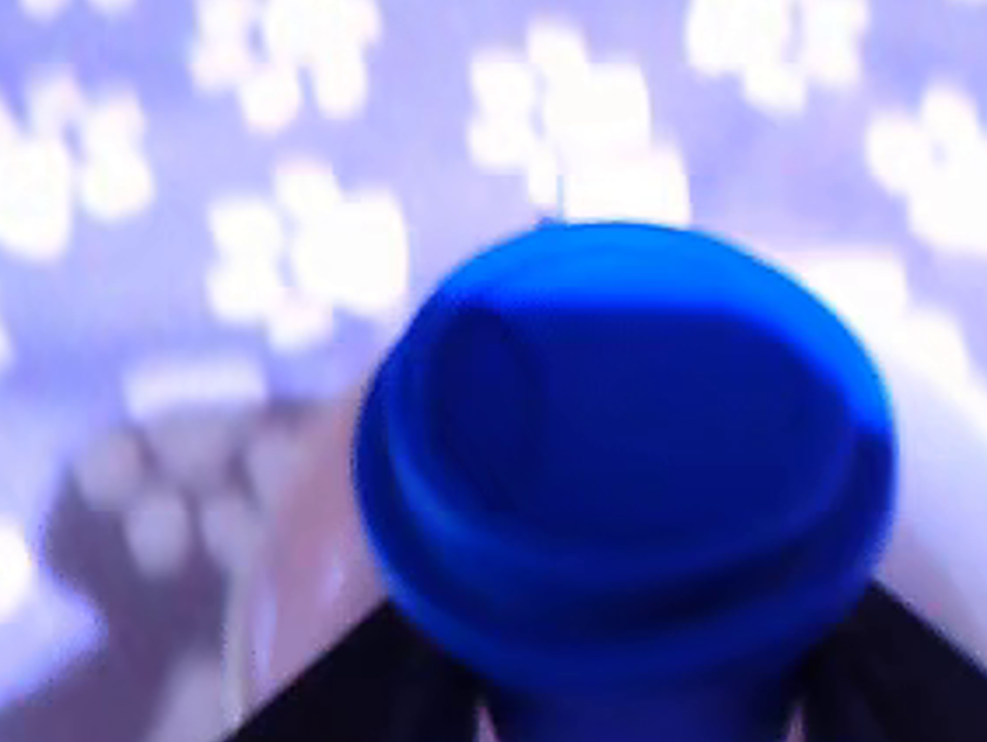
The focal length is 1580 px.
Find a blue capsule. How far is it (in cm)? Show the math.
Location: (628, 484)
Edges: (376, 378), (826, 628)
Apparent size = sqrt((826 - 376)^2 + (628 - 378)^2) = 515 px
Real size ≈ 3.0 cm
Distance = focal length * real size / apparent size = 1580 * 3.0 / 515 = 9.2 cm
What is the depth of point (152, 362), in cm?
24.0
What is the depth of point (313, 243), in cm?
25.2
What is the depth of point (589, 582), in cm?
8.6
